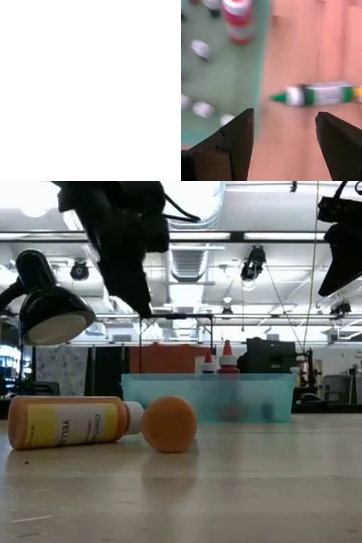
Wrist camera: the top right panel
Q: Tell me the distance from the viewpoint to the green bottle seen at (x=320, y=94). In centimetres, please. No need to be exact.
A: 24
Q: Quick one: lateral offset from the jaws to the green bottle seen at (x=320, y=94) in centimetres? No need to be exact. Positive means right.
A: 6
